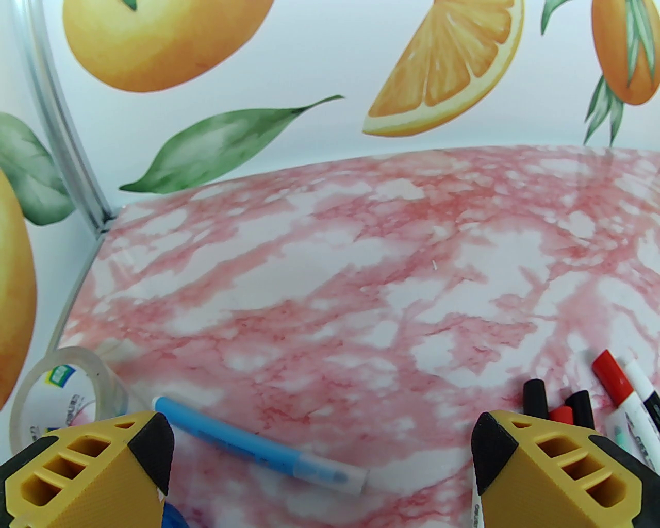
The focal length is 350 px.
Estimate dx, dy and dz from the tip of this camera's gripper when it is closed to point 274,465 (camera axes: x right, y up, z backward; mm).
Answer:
(-19, -56, -61)

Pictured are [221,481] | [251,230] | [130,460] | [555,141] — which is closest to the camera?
[130,460]

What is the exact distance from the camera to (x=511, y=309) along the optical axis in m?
0.212

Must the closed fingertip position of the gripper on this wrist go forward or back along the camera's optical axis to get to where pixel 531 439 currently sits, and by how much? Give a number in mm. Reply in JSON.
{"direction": "back", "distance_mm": 25}

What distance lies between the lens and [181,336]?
232 millimetres

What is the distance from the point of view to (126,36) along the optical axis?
0.278 m

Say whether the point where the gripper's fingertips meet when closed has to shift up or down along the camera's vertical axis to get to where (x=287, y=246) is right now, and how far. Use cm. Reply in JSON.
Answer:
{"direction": "up", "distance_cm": 6.1}

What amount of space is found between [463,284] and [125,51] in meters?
0.426

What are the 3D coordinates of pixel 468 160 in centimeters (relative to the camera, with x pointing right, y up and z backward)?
(17.1, 12.2, -36.4)

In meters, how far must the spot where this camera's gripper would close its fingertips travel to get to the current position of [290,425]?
0.097

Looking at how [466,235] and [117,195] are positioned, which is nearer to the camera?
[466,235]

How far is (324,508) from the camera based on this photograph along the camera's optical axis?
0.141 meters

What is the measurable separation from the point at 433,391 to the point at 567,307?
0.124 meters

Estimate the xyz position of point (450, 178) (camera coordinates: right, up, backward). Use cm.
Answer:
(13.5, 9.0, -33.7)

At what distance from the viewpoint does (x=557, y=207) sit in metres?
0.284

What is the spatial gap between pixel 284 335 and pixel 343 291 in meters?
0.053

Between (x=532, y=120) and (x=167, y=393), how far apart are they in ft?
1.738

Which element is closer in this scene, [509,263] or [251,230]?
[509,263]

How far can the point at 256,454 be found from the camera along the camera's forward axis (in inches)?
6.18

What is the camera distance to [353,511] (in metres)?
0.138

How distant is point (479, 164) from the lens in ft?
1.161

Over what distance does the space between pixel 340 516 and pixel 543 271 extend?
22.4cm

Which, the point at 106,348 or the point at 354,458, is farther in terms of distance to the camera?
the point at 106,348

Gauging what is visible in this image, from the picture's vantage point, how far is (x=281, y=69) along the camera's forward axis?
0.342 meters

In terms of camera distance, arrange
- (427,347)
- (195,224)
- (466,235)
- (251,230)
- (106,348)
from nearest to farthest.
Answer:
(427,347) → (106,348) → (466,235) → (251,230) → (195,224)

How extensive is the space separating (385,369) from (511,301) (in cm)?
10.4

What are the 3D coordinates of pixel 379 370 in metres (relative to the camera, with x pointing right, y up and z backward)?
(0.034, -0.062, -0.196)
